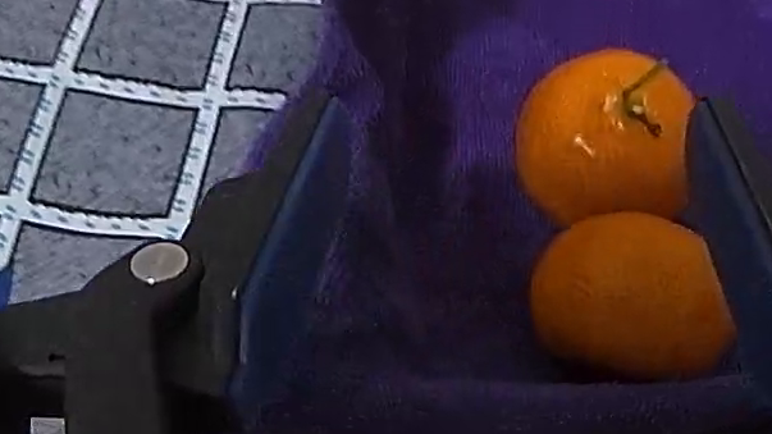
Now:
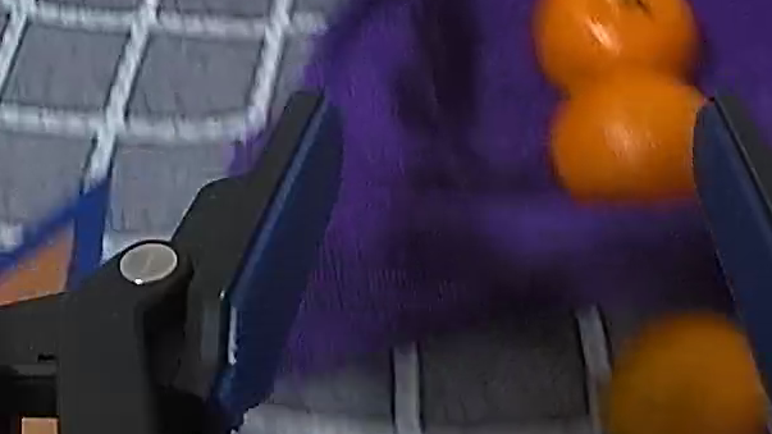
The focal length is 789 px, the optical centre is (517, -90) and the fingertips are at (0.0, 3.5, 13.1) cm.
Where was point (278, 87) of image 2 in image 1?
[209, 172]
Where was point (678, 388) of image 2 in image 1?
out of view
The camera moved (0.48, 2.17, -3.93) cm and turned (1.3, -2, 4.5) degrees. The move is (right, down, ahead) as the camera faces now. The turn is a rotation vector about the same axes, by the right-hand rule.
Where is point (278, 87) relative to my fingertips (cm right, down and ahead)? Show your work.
Match in image 1: (209, 172)
Lens distortion: too large to triangulate
Estimated depth: about 20.5 cm
Right of the camera: about -6.5 cm
Down from the camera: about 4.8 cm
Offset = (right, down, depth) - fingertips = (-6.5, 4.8, 20.5) - (0.0, 3.5, 13.1) = (-6.5, 1.3, 7.4) cm
Would closing now pinch that exact spot? no
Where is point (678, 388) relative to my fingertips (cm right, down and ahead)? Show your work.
Match in image 1: out of view, so can't triangulate
Estimated depth: about 13.1 cm
Right of the camera: about 3.1 cm
Down from the camera: about 9.3 cm
Offset = (right, down, depth) - fingertips = (3.1, 9.3, 13.1) - (0.0, 3.5, 13.1) = (3.1, 5.8, 0.0) cm
Would closing now pinch that exact spot? no
